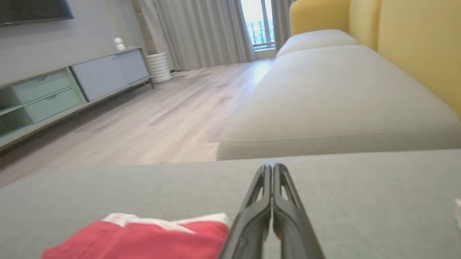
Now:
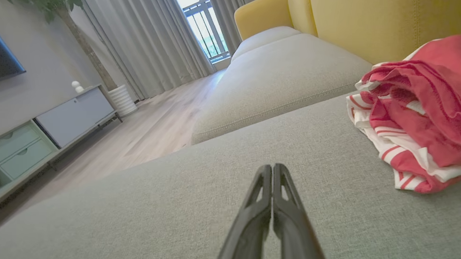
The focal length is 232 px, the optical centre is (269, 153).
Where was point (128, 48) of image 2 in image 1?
[177, 16]
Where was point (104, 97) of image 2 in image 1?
[142, 60]
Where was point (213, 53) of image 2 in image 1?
[258, 41]
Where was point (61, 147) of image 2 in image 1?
[90, 101]
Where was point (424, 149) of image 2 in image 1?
out of view
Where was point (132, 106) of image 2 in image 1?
[167, 75]
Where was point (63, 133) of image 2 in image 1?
[94, 87]
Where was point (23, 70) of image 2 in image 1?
[71, 16]
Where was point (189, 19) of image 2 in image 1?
[243, 0]
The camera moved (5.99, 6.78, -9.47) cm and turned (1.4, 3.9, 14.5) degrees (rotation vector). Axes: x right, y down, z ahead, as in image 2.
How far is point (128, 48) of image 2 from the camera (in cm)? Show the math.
Match in image 1: (177, 16)
Lens distortion: small
Corrected for the turn = (177, 16) rotated by (-1.4, -3.9, -14.5) degrees = (128, 49)
Disparity in y = 49 - 48 = 1 px, too small to triangulate
Depth: about 336.2 cm
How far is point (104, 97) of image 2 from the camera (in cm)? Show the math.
Match in image 1: (142, 60)
Lens distortion: small
Corrected for the turn = (142, 60) rotated by (-1.4, -3.9, -14.5) degrees = (102, 100)
Disparity in y = 100 - 97 = 3 px, too small to triangulate
Depth: about 262.9 cm
